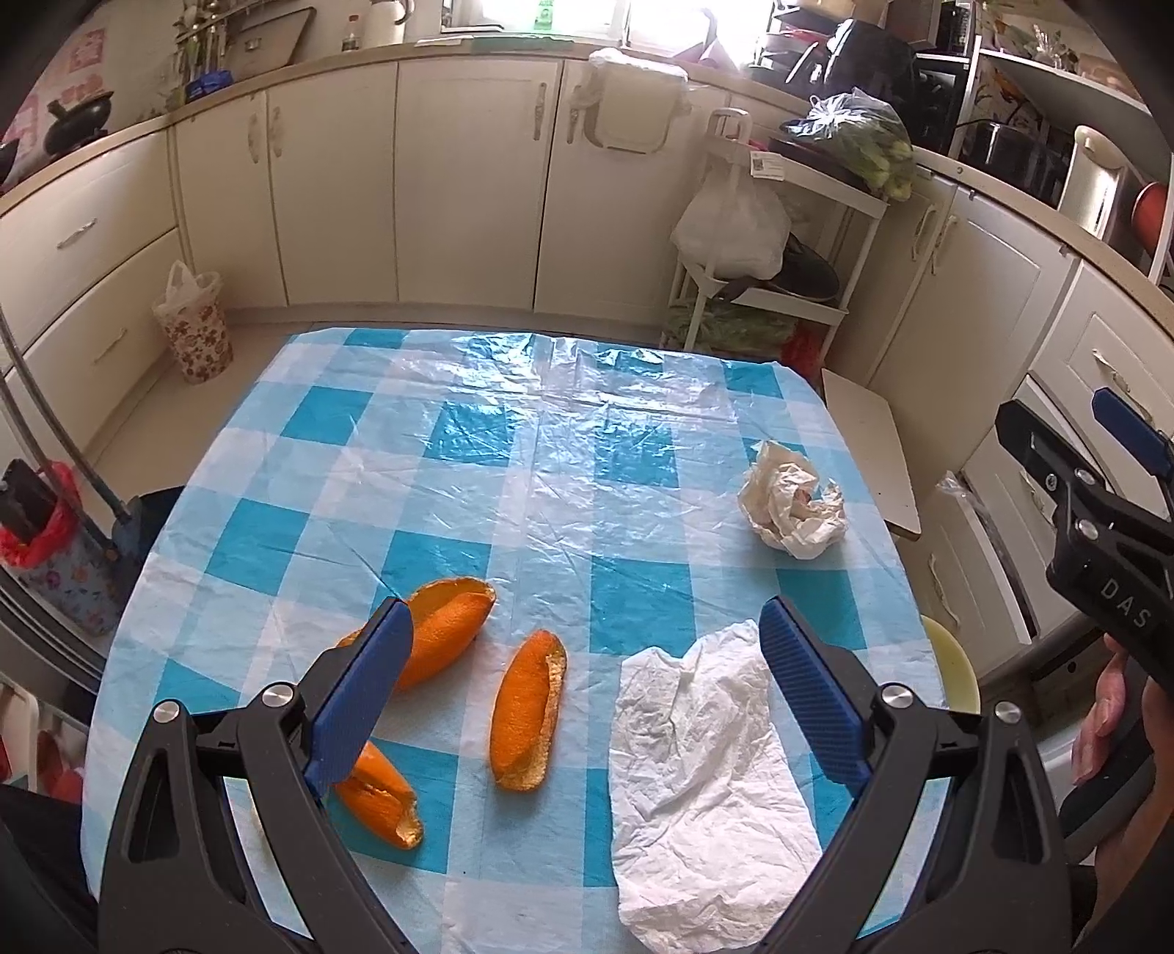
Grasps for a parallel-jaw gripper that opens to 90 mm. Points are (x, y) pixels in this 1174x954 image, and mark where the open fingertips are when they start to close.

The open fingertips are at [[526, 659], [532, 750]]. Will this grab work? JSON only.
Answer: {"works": false, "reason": "too_narrow"}

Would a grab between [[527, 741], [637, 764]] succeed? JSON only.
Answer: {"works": false, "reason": "finger_hits_object"}

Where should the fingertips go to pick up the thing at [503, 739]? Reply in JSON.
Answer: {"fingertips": [[472, 698], [580, 724]]}

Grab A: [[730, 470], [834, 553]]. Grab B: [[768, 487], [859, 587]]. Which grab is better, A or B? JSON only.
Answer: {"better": "A", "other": "finger_hits_object"}

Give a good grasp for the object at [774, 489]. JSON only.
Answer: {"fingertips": [[728, 469], [837, 552]]}

